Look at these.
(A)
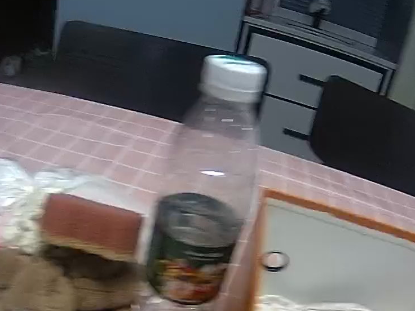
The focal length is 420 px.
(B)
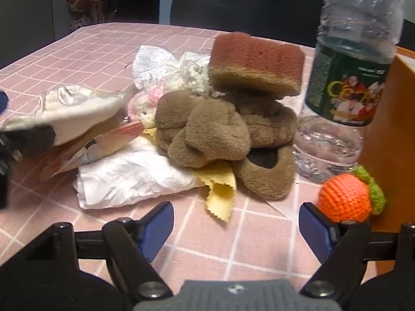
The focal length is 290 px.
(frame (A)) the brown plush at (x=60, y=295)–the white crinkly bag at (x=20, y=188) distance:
0.162 m
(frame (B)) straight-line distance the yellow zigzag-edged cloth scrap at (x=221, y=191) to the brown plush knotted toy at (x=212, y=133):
0.043 m
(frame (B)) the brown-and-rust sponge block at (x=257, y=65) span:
0.069 m
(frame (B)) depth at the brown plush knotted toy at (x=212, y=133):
0.182 m
